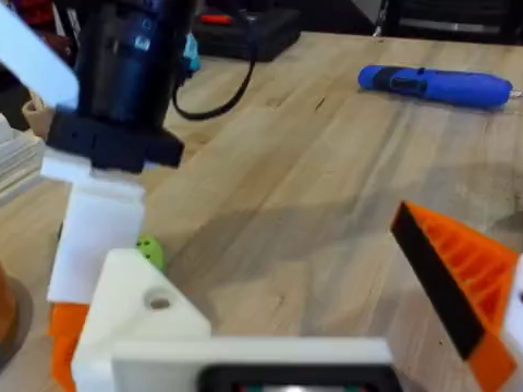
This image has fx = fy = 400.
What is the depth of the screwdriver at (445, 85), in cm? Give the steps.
True size ~ 4.3 cm
Endpoints: (444, 101), (446, 70)
Size in the image = sqrt((446 - 444)**2 + (101 - 70)**2) = 31 px
Distance = focal length * true size / size in the image = 400 * 4.3 / 31 = 55.5 cm
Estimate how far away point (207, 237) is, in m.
0.42
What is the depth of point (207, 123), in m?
0.62
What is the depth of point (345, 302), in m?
0.34
